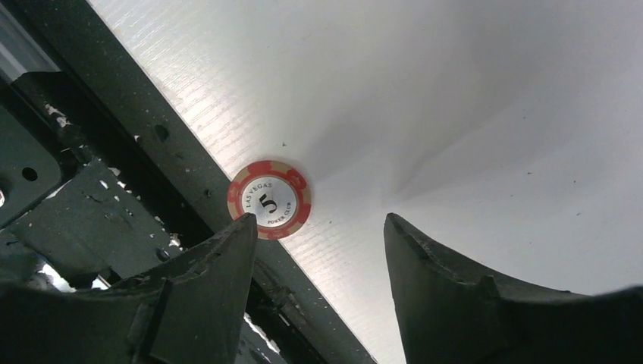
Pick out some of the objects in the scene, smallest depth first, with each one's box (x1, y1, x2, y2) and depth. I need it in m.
- red poker chip: [227, 161, 312, 240]; 0.155 m
- black metal frame: [3, 0, 375, 363]; 0.157 m

